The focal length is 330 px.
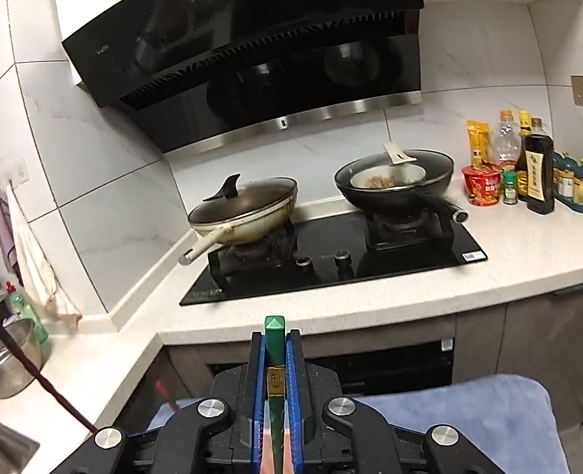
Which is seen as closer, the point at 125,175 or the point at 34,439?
the point at 34,439

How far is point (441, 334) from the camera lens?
2.101 feet

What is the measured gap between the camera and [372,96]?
3.077 ft

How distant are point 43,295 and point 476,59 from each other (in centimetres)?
148.7

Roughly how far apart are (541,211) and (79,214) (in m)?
1.26

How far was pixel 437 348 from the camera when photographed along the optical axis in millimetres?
660

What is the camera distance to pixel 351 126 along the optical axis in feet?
3.47

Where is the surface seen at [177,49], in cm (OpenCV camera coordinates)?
(-27.6, -47.4, 70.0)

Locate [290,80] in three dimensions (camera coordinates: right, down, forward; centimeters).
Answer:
(0.0, -45.9, 90.1)

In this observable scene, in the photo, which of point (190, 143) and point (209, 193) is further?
point (209, 193)

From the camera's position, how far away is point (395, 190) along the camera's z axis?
2.375 feet

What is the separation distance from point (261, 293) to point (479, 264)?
0.51 meters

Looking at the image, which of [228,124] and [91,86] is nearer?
[91,86]

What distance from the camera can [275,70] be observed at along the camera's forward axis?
0.87m

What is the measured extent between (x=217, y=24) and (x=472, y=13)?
0.85m

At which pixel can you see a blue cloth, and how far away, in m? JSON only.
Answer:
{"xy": [489, 421], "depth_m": 0.369}

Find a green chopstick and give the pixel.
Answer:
(275, 415)

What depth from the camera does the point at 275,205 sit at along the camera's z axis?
842 mm

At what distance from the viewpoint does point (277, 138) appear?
1111 millimetres
